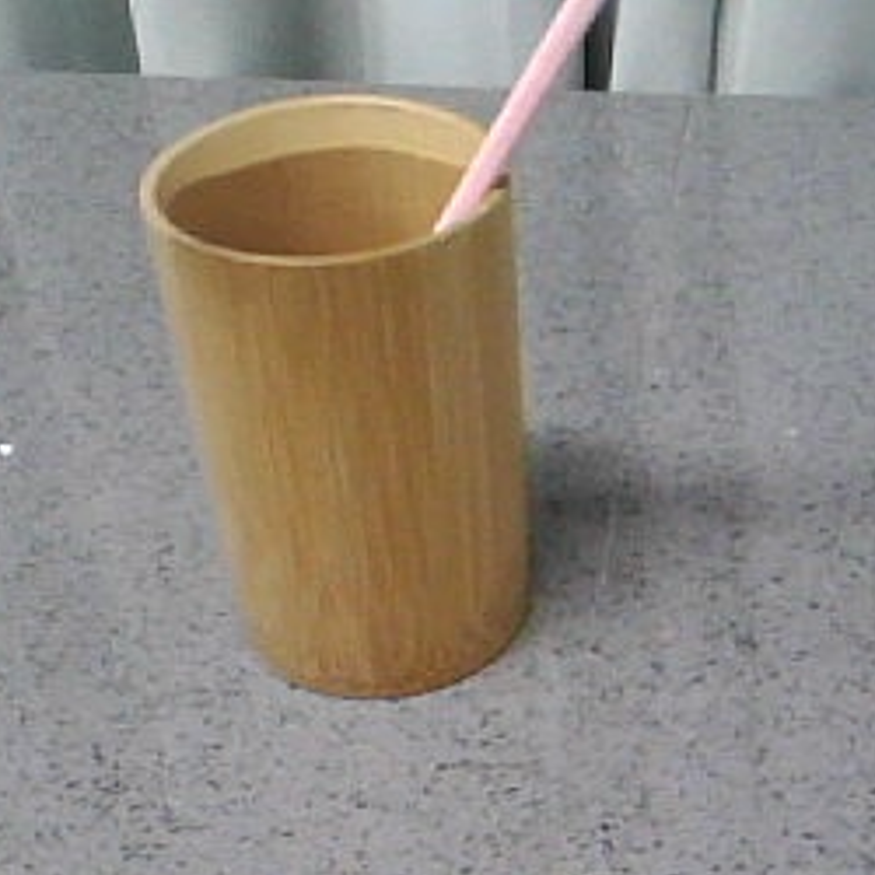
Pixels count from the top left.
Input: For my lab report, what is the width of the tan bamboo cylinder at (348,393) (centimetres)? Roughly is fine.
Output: 7 centimetres
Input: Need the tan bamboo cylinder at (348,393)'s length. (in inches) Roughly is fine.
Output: 6 inches
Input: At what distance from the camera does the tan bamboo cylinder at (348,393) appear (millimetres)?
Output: 375 millimetres
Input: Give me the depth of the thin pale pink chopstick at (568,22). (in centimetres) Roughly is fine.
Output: 35 centimetres
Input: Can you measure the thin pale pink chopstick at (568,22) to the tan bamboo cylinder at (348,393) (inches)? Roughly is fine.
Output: 4 inches
